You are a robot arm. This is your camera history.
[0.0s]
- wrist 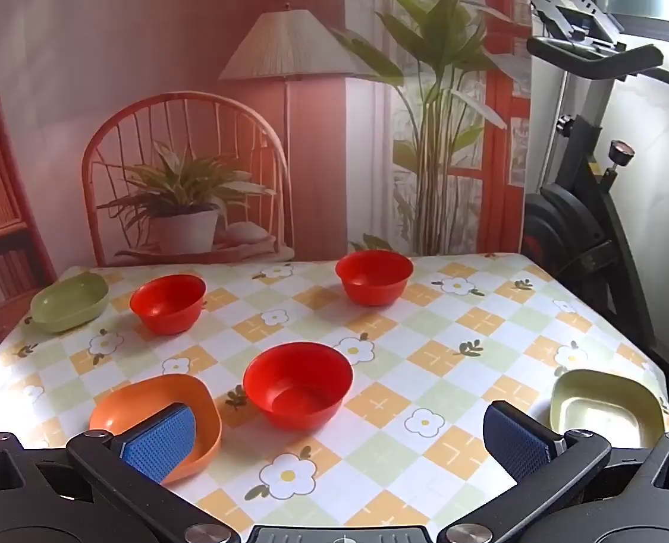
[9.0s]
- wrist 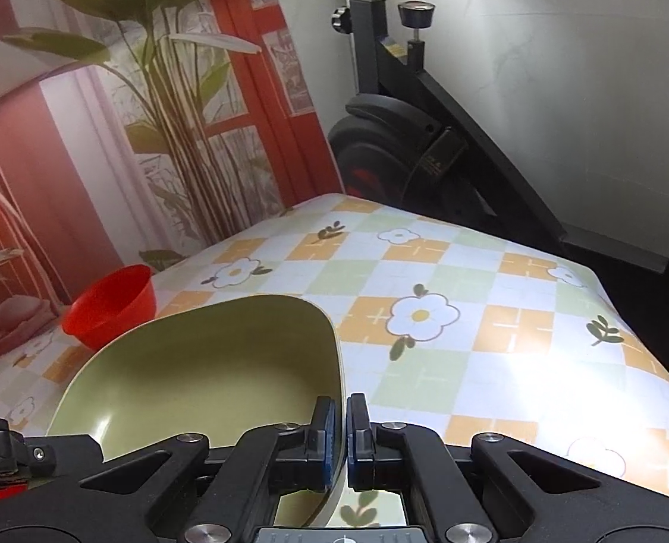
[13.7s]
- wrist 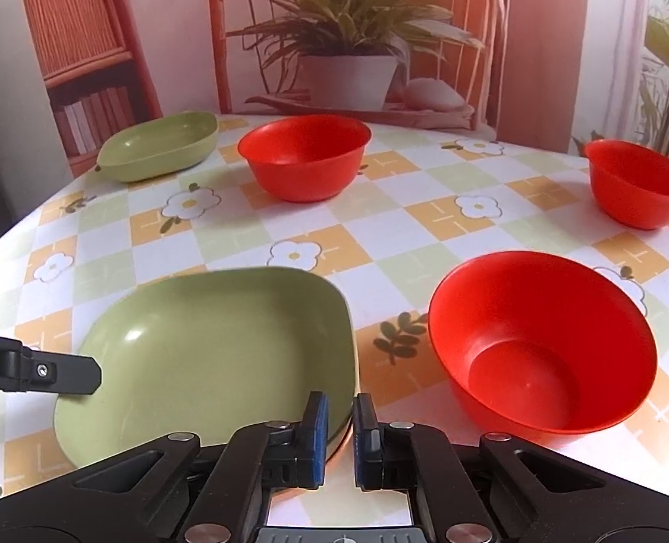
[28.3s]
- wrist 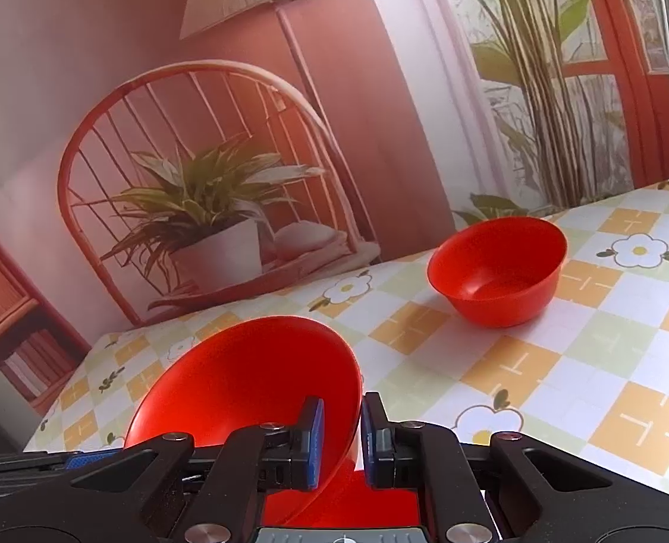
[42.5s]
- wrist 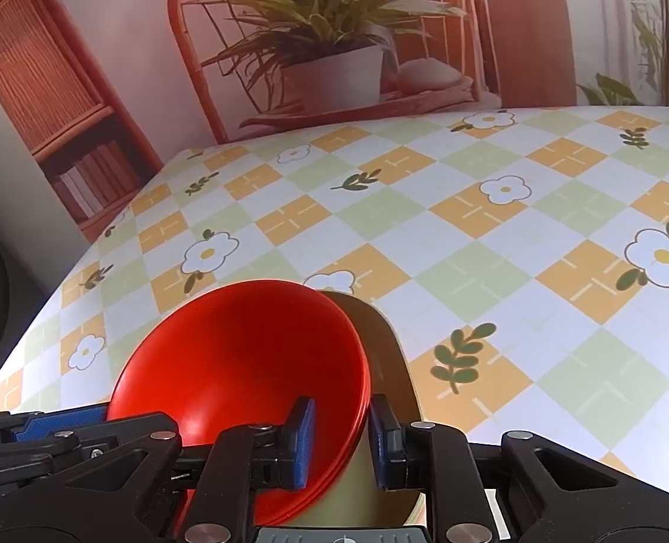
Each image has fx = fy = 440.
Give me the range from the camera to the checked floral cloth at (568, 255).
0.265 m
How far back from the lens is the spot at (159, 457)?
0.078 m
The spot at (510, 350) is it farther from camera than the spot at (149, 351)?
Yes
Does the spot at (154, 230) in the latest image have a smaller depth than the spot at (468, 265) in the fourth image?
No
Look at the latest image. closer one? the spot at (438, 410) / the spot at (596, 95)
The spot at (438, 410)
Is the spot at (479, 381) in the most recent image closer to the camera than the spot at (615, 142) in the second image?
Yes
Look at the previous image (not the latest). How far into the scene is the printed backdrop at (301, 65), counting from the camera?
0.492 m
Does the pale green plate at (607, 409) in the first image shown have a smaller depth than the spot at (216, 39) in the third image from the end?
Yes
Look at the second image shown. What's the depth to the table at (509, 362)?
0.276 m
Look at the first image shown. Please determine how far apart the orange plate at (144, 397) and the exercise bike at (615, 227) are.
0.876 m
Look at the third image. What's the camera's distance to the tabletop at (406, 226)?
0.348 m
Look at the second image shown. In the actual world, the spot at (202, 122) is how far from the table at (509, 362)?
0.564 m
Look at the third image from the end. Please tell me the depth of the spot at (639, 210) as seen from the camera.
0.308 m
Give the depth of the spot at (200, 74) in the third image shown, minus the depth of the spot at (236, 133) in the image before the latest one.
0.091 m
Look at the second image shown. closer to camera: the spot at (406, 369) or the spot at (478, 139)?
The spot at (406, 369)
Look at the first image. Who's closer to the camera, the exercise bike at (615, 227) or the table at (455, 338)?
The table
